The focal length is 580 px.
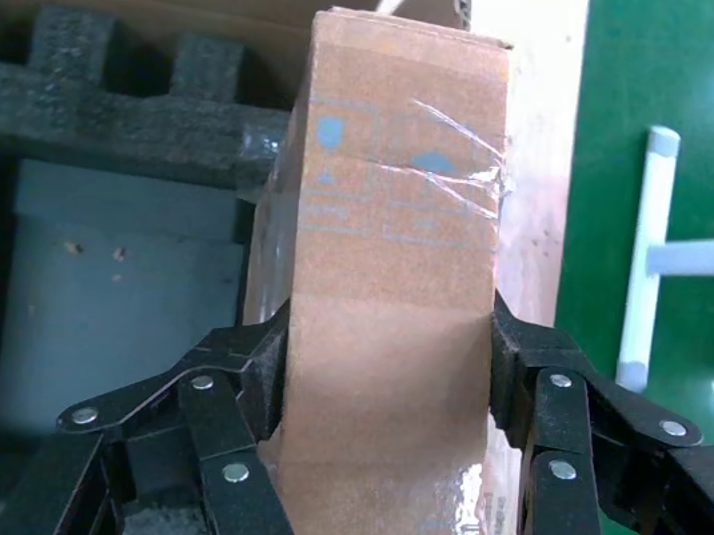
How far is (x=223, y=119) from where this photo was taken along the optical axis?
378mm

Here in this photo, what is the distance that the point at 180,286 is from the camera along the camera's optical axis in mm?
470

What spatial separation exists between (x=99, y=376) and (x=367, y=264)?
1.273 feet

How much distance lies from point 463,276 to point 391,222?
23 millimetres

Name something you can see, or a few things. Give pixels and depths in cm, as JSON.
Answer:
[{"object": "taped box", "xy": [387, 271], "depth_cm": 14.4}]

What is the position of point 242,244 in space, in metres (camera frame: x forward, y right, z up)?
(0.473, -0.093, 0.018)

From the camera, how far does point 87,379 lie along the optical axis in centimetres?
45.9

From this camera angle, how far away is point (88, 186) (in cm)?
44.8

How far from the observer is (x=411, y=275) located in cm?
14.5

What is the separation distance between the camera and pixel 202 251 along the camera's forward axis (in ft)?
1.551

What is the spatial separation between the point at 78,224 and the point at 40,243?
3.1cm

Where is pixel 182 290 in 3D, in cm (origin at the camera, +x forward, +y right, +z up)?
(47.0, -14.1, -1.9)

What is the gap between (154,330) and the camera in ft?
1.531

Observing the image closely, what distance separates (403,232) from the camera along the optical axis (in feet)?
0.478
